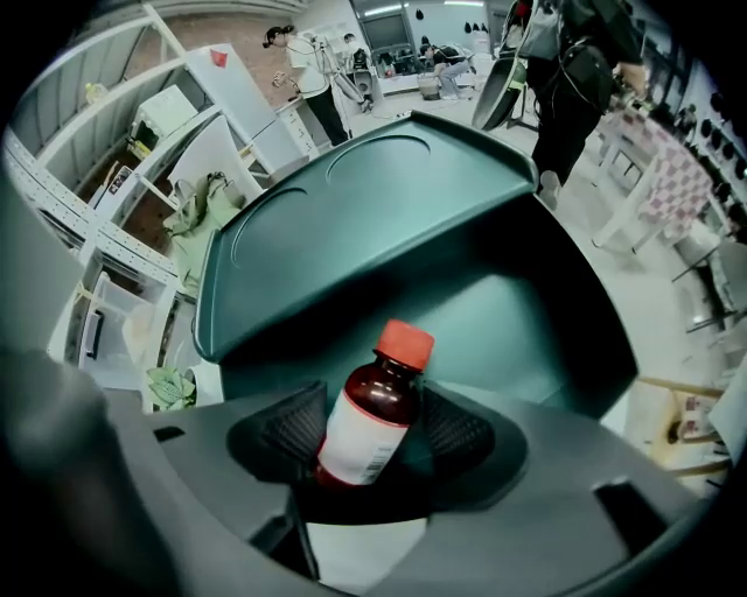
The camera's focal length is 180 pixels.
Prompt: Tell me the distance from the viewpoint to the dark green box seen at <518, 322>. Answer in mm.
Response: Somewhere near 103 mm.

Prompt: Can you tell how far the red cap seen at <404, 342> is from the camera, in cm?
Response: Maybe 9.1 cm.

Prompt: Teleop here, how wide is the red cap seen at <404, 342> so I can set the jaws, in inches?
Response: About 1.2 in.

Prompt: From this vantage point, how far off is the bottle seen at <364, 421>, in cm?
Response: About 7.3 cm from the camera.

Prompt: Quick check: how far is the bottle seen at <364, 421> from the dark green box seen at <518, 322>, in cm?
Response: Looks like 11.8 cm.

